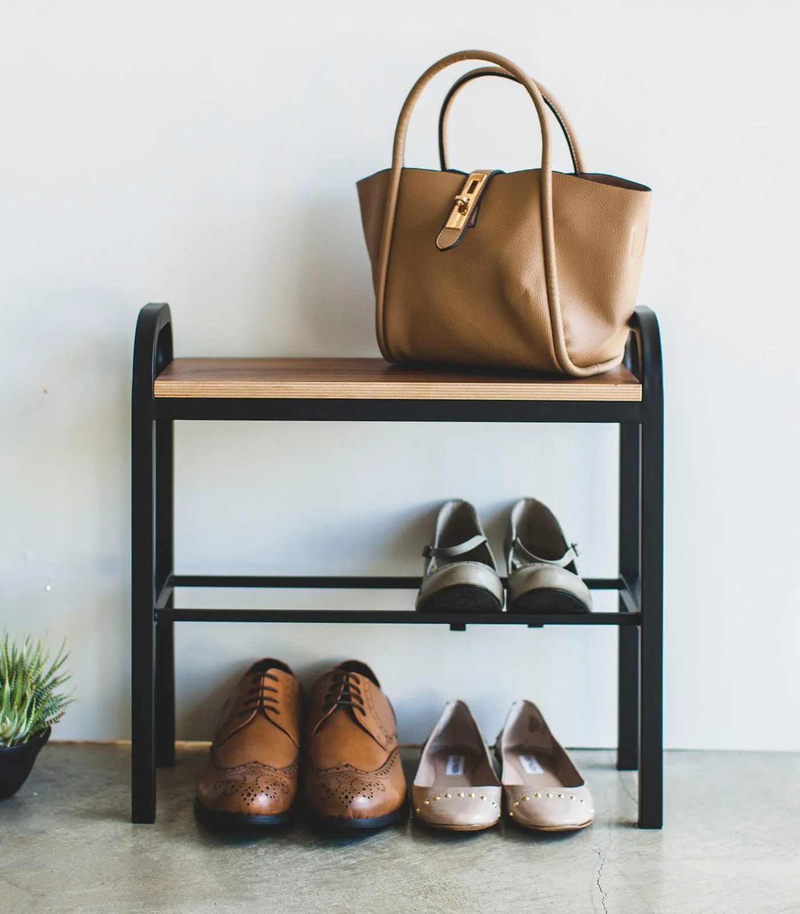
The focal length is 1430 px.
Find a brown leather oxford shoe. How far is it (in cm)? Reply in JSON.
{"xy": [352, 752], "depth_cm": 157.1}
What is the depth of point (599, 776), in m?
1.711
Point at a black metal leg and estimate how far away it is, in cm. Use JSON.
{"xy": [146, 553], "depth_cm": 153.0}
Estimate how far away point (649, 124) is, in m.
1.700
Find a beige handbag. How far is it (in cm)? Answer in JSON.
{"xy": [503, 254], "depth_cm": 147.5}
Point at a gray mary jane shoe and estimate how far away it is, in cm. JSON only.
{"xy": [460, 566], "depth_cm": 156.1}
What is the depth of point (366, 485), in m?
1.768
